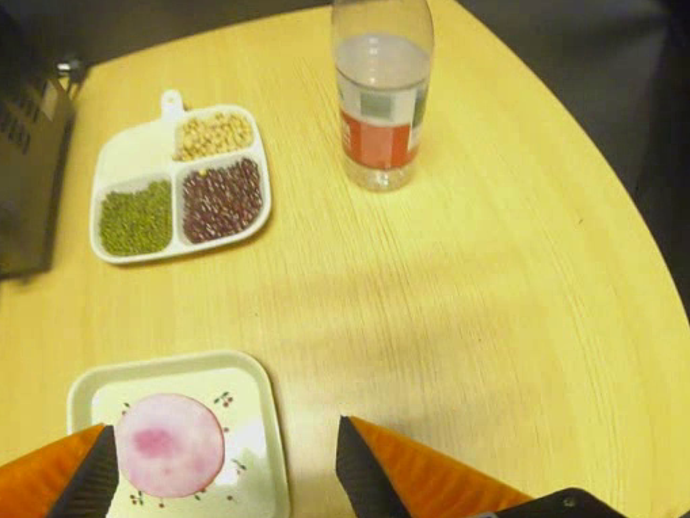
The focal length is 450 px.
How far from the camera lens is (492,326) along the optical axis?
0.932 feet

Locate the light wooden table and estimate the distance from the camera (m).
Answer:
[500, 323], 0.285 m

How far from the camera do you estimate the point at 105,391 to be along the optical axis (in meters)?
0.263

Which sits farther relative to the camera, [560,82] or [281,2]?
[560,82]

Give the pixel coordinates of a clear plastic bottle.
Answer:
(381, 58)

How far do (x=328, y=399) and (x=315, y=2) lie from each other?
47.1 cm

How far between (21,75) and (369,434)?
1.375ft

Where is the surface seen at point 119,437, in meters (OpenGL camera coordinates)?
(-0.145, -0.142, -0.243)

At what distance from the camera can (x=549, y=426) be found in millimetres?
251

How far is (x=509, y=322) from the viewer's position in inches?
11.22

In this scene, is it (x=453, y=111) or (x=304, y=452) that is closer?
(x=304, y=452)

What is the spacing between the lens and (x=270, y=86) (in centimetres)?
39.7

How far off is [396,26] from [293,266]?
0.193m

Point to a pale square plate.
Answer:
(254, 486)

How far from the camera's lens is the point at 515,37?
51.1cm

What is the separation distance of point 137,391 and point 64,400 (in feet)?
0.213

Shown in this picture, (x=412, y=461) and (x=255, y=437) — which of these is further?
(x=255, y=437)

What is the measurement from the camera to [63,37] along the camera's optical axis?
14.00 inches

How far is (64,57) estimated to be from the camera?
385 millimetres

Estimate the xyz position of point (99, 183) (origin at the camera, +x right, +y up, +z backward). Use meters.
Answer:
(-0.209, 0.076, -0.326)

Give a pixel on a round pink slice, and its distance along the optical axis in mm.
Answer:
[170, 445], 242 mm
